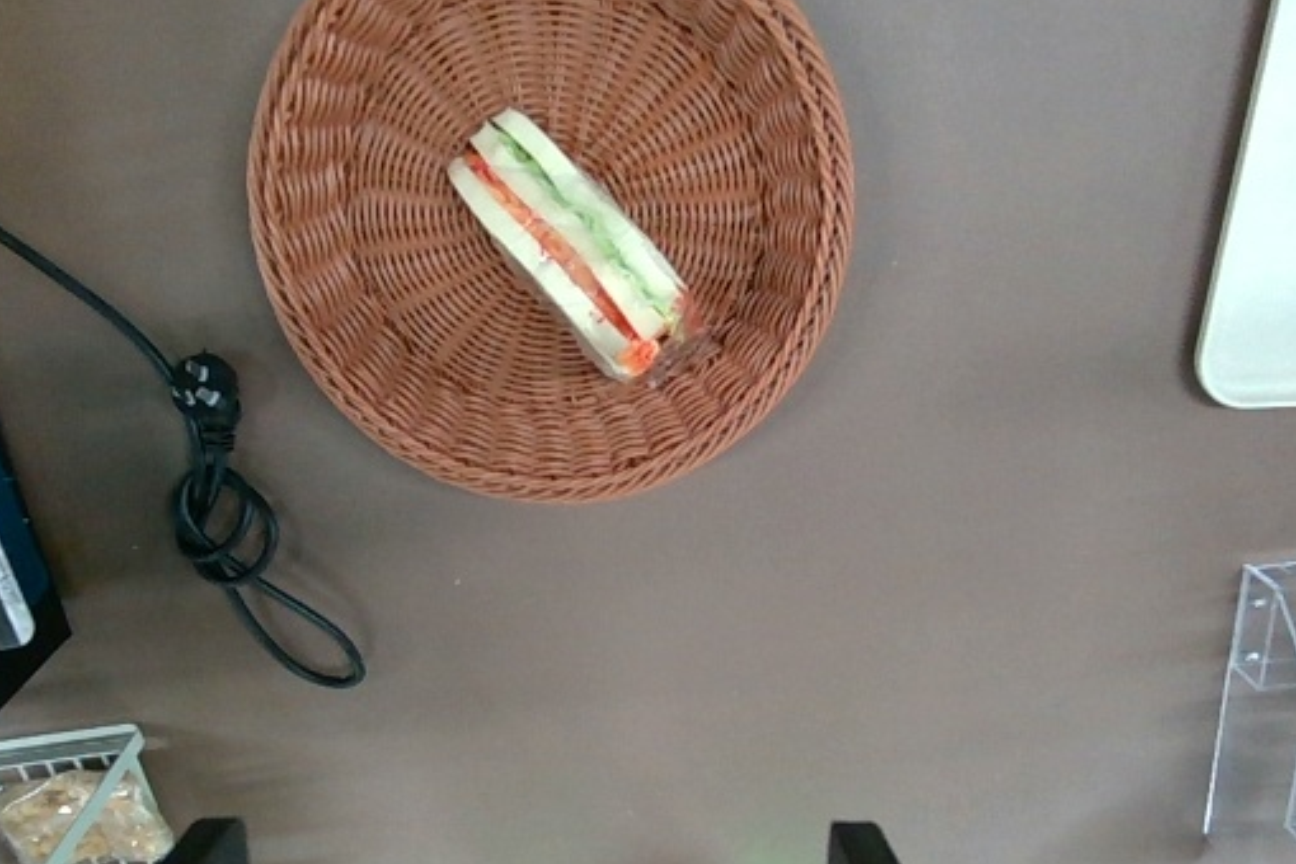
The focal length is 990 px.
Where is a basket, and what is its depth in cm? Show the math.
Location: (362, 280)
Edges: (250, 200), (852, 200)
Size in the image = 852 − 250 = 602 px
Actual size ≈ 29.0 cm
Distance from the camera = focal length × actual size / size in the image = 990 × 29.0 / 602 = 47.7 cm
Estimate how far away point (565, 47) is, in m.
0.482
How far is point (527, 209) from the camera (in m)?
0.463
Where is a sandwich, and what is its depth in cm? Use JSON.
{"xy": [575, 247], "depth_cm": 44.7}
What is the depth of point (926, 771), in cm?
68.6
